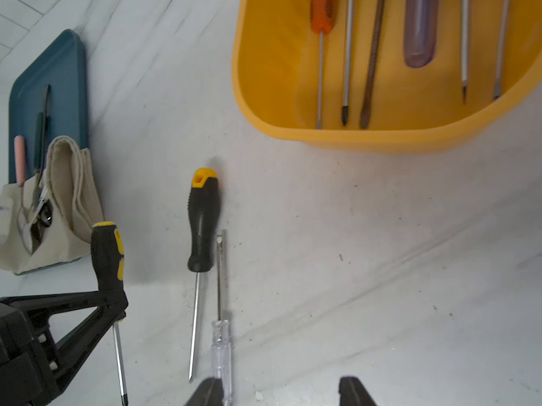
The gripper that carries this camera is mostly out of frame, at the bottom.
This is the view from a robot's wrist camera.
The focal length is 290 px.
Comparing the screwdriver near x=203, y=202 with the beige cloth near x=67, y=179, the fingertips are nearer to the screwdriver.
